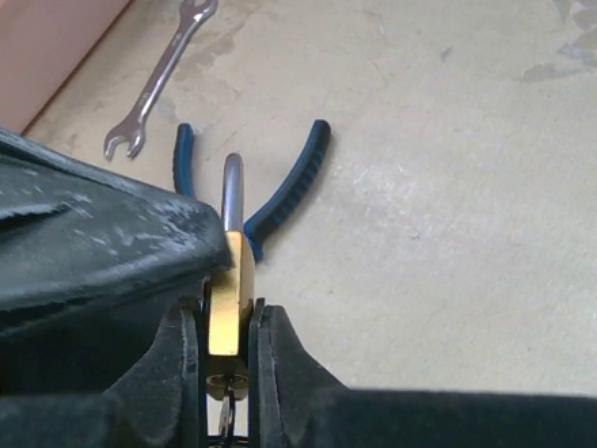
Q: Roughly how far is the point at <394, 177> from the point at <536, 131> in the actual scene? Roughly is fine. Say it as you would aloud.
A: nine centimetres
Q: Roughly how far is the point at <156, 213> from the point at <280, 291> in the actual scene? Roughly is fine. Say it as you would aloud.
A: twenty-five centimetres
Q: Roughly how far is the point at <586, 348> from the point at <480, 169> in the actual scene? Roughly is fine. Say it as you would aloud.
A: twelve centimetres
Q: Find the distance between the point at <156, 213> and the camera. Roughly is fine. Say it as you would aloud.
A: thirteen centimetres
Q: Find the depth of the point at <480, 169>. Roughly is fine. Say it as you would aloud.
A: thirty-seven centimetres
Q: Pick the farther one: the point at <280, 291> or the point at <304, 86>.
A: the point at <304, 86>
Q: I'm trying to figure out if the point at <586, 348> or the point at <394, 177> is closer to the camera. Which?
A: the point at <586, 348>
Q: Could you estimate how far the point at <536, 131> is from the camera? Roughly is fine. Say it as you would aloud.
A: thirty-seven centimetres
